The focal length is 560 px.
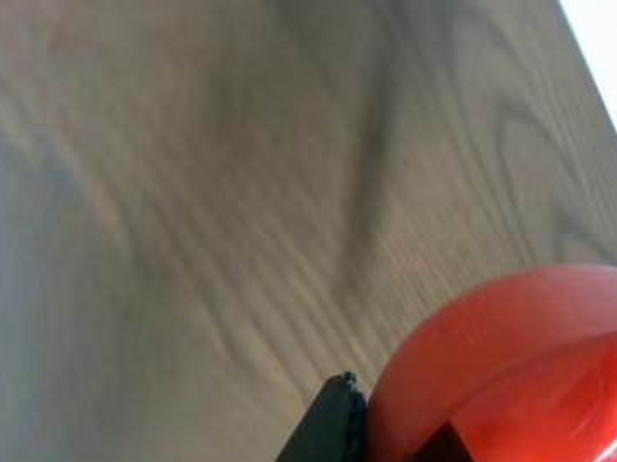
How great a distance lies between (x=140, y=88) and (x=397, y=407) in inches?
9.65

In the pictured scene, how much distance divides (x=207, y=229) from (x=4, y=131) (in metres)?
0.101

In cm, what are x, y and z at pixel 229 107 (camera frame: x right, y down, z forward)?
(-4.1, -6.6, 30.2)

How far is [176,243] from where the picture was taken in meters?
0.298

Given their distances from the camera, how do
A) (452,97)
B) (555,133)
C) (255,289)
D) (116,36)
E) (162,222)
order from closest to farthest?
1. (116,36)
2. (162,222)
3. (255,289)
4. (452,97)
5. (555,133)

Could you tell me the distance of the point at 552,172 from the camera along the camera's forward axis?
0.420m

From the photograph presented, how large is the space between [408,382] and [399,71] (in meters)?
0.298

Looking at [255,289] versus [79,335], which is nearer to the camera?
[79,335]

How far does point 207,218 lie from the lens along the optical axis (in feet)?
0.998

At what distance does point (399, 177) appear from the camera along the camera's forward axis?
0.355m

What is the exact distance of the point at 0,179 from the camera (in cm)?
26.1

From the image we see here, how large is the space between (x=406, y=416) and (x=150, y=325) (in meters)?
0.244

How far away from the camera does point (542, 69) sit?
0.403m

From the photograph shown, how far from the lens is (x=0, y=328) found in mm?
269

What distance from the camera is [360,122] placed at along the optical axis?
0.338 m

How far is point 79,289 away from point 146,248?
0.035 meters

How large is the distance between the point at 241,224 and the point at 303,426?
240mm

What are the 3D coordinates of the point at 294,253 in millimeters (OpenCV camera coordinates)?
(-7, 13, 329)

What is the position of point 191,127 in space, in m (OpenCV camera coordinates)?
(-0.059, -0.053, 0.295)

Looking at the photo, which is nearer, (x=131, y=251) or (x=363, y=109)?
(x=131, y=251)

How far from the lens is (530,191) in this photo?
16.20 inches

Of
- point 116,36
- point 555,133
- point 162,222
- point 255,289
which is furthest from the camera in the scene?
point 555,133

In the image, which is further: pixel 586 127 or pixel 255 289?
pixel 586 127
